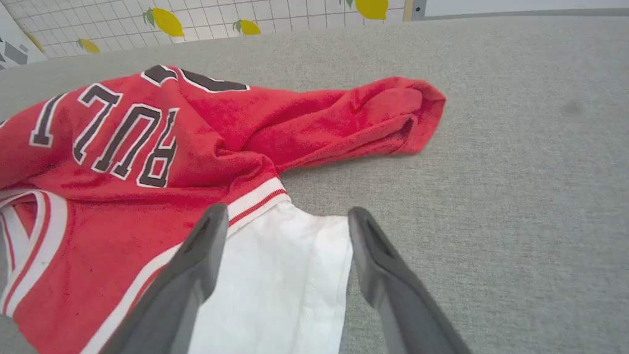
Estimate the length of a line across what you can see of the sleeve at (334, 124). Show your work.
Actual size ≈ 15.9 cm
Endpoints: (205, 119), (435, 128)
Apparent size = √((435 − 205)² + (128 − 119)²) = 230 px
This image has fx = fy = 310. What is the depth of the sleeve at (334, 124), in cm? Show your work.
Distance from the camera = focal length × actual size ÷ apparent size = 310 × 15.9 ÷ 230 = 21.4 cm
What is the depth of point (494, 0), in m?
0.840
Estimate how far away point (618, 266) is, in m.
0.144
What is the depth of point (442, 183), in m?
0.188
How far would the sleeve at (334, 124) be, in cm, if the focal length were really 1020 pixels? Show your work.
Distance from the camera = focal length × actual size ÷ apparent size = 1020 × 15.9 ÷ 230 = 70.5 cm
